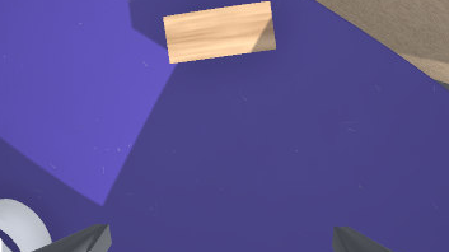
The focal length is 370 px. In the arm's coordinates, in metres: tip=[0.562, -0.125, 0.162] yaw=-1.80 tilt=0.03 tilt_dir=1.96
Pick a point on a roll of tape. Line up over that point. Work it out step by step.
Roll of tape: at (10, 222)
Going straight down, the gripper lands at: (239, 113)
Gap right in the picture ≈ -0.259 m
Gap up in the picture ≈ -0.122 m
Picture right, in the arm's axes = (cos(yaw), sin(yaw)) = (cos(-1.80), sin(-1.80)) = (-0.227, -0.974)
Picture up, in the arm's axes = (-sin(yaw), cos(yaw)) = (0.974, -0.227)
Move = gap right * picture right + gap up * picture up = -0.259 * (-0.227, -0.974) + (-0.122) * (0.974, -0.227) = (-0.060, 0.280) m
Target = tip + move = (0.562, -0.125) + (-0.060, 0.280) = (0.502, 0.155) m
Length of the move = sqrt((-0.060)^2 + 0.280^2) = 0.286 m
Lined up to begin with (within 0.02 m)? 0.286 >= 0.02, so no
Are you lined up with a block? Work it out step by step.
Block: at (219, 32)
Going straight down, the gripper lands at: (239, 113)
Gap right in the picture ≈ -0.013 m
Gap up in the picture ≈ 0.079 m
Picture right, in the arm's axes = (cos(yaw), sin(yaw)) = (cos(-1.80), sin(-1.80)) = (-0.227, -0.974)
Picture up, in the arm's axes = (-sin(yaw), cos(yaw)) = (0.974, -0.227)
Move = gap right * picture right + gap up * picture up = -0.013 * (-0.227, -0.974) + 0.079 * (0.974, -0.227) = (0.080, -0.005) m
Target = tip + move = (0.562, -0.125) + (0.080, -0.005) = (0.642, -0.130) m
Length of the move = sqrt(0.080^2 + (-0.005)^2) = 0.080 m
Lined up (within 0.02 m)? 0.080 >= 0.02, so no
